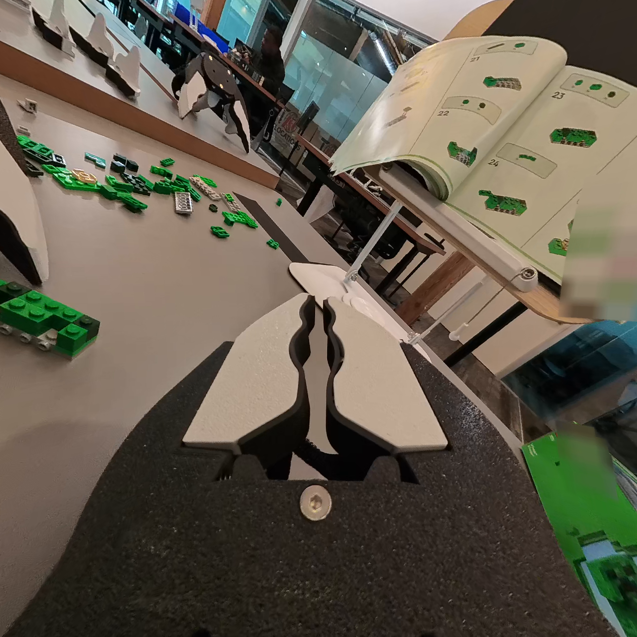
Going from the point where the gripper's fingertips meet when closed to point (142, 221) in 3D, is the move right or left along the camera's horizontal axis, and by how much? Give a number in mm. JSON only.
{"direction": "left", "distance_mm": 164}

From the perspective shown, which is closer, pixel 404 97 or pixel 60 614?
pixel 60 614

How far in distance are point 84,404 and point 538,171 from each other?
0.398m

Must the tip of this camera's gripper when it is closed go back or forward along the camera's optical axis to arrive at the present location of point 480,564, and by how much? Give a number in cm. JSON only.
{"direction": "back", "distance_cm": 10.1}

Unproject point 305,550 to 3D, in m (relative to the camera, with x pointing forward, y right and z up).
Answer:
(0.043, -0.002, -0.038)

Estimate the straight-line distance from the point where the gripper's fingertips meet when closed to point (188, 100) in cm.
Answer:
54.6

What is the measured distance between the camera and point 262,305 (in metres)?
0.265

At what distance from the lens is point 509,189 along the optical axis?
26.9cm

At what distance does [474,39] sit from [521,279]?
0.276 meters

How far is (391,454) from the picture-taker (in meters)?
0.062

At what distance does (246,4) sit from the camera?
4765 mm

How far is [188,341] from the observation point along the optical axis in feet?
0.601

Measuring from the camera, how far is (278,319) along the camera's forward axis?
0.347ft

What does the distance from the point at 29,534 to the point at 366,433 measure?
0.393 ft

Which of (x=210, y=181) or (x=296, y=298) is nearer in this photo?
(x=296, y=298)

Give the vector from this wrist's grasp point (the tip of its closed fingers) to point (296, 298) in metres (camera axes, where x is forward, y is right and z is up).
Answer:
(-0.022, -0.010, -0.001)

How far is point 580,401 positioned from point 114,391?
4.115 metres

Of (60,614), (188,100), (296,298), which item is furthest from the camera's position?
(188,100)

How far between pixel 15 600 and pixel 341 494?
112 mm

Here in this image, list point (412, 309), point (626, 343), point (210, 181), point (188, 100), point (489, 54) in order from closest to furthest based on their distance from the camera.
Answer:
point (489, 54)
point (210, 181)
point (188, 100)
point (412, 309)
point (626, 343)

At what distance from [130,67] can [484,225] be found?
0.531 metres

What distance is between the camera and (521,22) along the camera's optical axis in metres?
0.288

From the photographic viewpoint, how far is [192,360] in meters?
0.174

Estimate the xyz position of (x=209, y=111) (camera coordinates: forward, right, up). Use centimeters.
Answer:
(67.6, -27.7, 52.3)

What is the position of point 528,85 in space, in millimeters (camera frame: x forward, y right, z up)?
(256, 201, 223)

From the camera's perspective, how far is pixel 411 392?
76 mm

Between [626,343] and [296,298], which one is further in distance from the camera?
[626,343]
